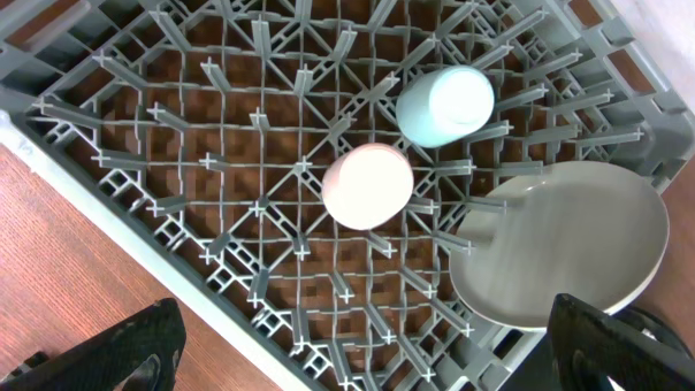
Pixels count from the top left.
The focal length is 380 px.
Input: If we only count the gripper's forward direction, how far is the plate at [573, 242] from the fingertips?
1: 39.0 cm
2: 20.1 cm
Output: 2
Input: Along the approach direction, how far is the light-blue cup past the fingertips?
1: 23.6 cm
2: 50.7 cm
Output: 1
Input: How far left or right of the fingertips is the light-blue cup?
1: 6.4 cm to the right
2: 6.4 cm to the left
Output: 1
Input: Which way, and how far, should the hand shift sideways to be centered on the plate?
1: 18.0 cm to the right
2: 18.0 cm to the left
Output: 1
